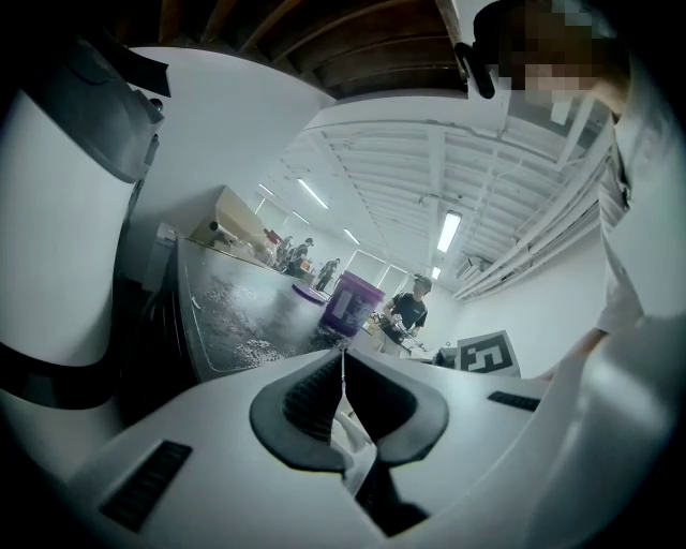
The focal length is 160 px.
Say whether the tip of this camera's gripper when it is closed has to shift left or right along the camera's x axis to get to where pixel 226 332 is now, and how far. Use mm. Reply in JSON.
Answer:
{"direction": "left", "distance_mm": 165}

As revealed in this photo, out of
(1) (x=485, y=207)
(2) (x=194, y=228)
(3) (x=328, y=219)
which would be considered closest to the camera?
(2) (x=194, y=228)

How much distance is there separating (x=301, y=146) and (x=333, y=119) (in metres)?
1.411

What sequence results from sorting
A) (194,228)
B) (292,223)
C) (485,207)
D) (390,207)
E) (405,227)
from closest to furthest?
1. (194,228)
2. (485,207)
3. (390,207)
4. (405,227)
5. (292,223)

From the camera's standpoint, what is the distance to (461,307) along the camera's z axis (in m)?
3.546

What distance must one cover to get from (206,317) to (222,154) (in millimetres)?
1393

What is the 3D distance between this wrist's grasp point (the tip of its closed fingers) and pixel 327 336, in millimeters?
294

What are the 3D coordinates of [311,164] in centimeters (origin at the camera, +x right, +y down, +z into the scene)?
(-64.2, -220.1, 299.6)

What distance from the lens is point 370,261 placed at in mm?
4304

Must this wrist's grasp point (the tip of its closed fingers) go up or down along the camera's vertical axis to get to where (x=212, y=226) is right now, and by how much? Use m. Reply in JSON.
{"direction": "up", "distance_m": 0.221}

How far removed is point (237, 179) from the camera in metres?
1.111

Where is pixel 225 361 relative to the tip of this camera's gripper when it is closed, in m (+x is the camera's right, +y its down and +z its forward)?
(-0.137, 0.048, 0.032)

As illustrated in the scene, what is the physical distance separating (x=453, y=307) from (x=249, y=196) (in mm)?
4656

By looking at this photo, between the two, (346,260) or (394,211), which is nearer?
(394,211)

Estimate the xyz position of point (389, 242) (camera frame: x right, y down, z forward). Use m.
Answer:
(1.156, -0.673, 3.845)

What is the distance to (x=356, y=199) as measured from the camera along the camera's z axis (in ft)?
11.378

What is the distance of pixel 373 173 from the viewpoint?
7.811 ft

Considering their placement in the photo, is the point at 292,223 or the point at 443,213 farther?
the point at 292,223

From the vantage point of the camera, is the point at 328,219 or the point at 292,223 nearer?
the point at 328,219

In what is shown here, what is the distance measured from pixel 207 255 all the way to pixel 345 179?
3.045 m

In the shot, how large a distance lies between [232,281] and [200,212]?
118.9 centimetres

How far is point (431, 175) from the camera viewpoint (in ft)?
4.952

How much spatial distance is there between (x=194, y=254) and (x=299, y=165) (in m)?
3.792

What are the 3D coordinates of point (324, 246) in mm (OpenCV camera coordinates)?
(-490, -659, 4341)

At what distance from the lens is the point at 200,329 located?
15.7cm

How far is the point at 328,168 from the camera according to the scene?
2.860 m

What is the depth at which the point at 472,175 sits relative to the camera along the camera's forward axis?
1.353m
